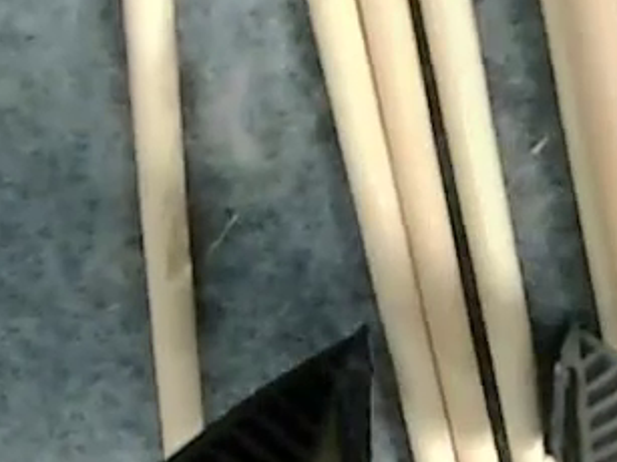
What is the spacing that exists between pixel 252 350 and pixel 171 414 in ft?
0.049

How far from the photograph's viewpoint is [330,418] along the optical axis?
0.358 feet

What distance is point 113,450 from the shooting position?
0.439 feet

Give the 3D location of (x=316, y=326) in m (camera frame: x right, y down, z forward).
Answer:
(0.001, 0.013, 0.121)

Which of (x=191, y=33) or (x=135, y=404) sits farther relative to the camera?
(x=135, y=404)

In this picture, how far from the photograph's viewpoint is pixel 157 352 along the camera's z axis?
125 mm

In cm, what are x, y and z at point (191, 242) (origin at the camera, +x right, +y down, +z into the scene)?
(-1.5, 0.1, 12.0)

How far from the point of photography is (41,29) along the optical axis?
0.370 feet

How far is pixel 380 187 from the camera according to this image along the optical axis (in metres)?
0.109

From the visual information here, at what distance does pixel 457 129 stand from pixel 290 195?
23 mm

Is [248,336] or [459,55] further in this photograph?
[248,336]

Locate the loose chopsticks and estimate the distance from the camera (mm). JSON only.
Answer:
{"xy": [613, 145], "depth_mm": 100}

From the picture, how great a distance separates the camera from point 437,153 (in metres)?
0.110

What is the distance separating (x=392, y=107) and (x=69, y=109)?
40mm

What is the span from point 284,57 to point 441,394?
0.158 ft

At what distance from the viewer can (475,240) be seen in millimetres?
109

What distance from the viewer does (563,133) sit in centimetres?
10.5
